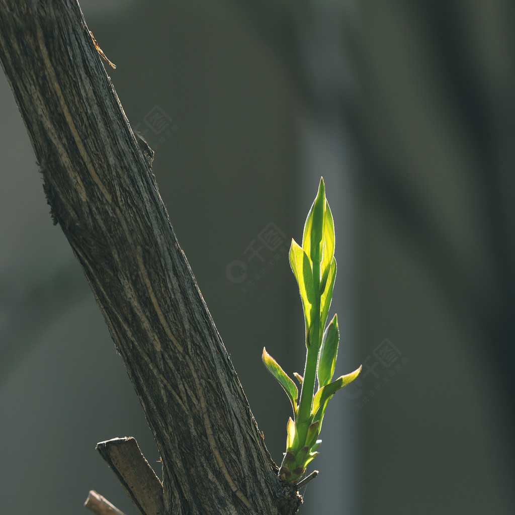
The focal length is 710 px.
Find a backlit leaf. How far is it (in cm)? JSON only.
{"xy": [281, 378], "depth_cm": 12.6}
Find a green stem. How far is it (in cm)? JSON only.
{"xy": [310, 358], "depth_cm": 12.3}
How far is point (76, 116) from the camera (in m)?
0.111
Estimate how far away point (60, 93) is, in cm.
11.0
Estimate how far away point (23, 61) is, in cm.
10.9
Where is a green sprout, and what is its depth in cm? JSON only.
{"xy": [318, 340], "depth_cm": 12.4}
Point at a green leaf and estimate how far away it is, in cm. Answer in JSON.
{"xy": [303, 278], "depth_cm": 12.3}
